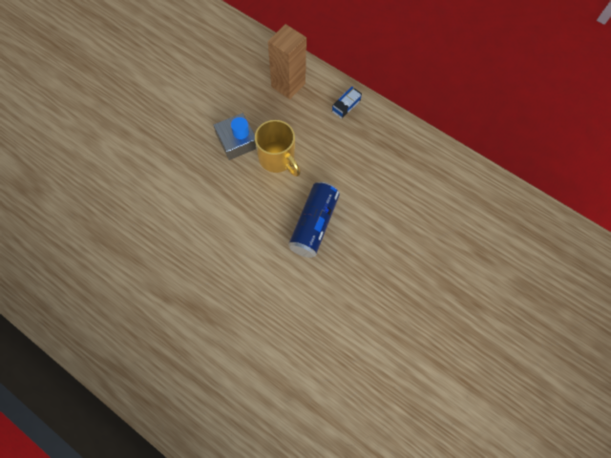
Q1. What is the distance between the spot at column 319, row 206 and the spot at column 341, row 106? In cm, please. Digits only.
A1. 23.8

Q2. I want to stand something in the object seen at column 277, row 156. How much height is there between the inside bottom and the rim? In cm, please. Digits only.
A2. 7.0

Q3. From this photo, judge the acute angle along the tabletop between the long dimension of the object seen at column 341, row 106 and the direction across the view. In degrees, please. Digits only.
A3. 49

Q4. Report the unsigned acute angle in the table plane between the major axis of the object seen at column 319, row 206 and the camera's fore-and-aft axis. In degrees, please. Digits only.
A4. 19

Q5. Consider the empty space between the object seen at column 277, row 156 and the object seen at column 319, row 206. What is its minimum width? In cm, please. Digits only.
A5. 3.1

